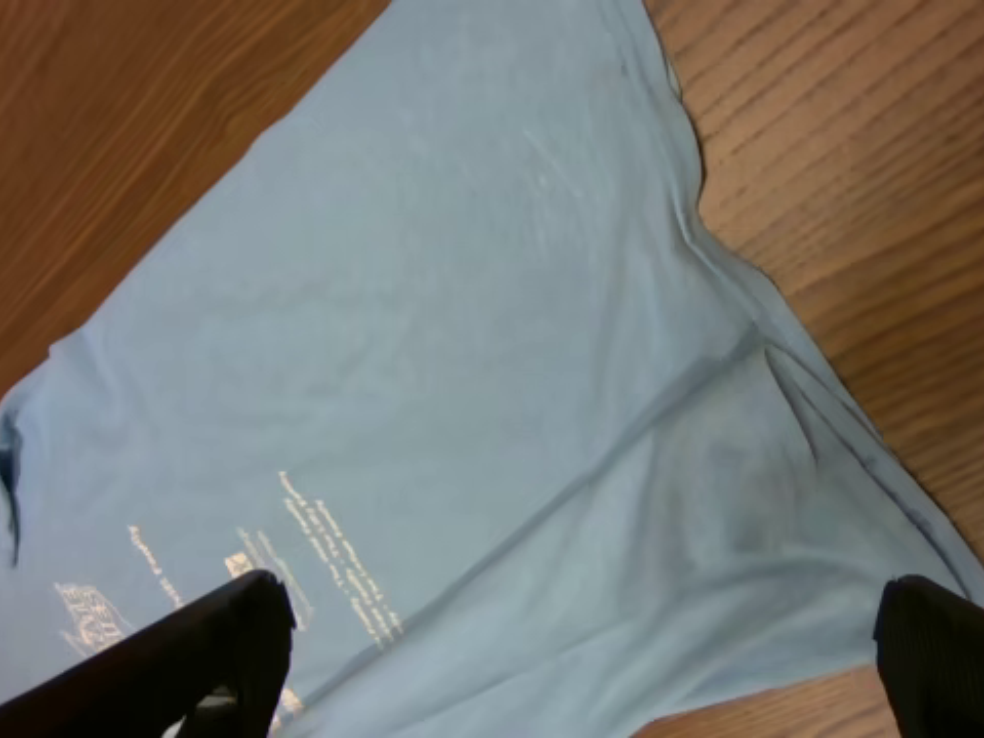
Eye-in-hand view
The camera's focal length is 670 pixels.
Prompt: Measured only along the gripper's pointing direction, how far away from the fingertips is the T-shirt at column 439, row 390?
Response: 197 millimetres

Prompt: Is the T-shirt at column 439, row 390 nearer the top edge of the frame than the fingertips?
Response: Yes

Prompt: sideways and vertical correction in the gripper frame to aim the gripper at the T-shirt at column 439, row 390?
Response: Left 66 millimetres / down 64 millimetres

